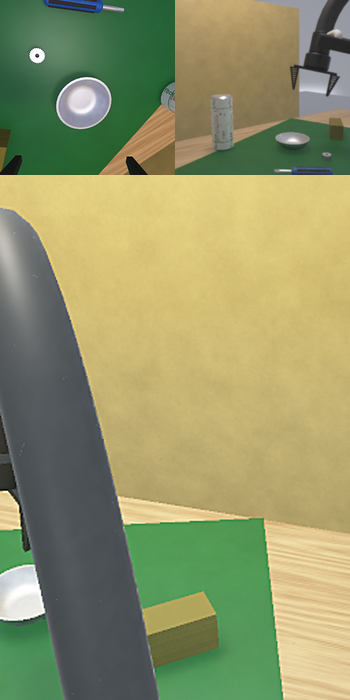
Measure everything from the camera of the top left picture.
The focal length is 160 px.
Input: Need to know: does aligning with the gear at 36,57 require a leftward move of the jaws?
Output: Yep.
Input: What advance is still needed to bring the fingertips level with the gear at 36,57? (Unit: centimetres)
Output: I'd say 12.1 centimetres.
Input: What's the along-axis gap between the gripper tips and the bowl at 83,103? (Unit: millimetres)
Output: Around 141 millimetres to go.
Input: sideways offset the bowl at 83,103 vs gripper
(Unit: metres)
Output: Just about 0.013 metres right.
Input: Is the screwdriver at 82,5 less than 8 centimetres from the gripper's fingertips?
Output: Nope.
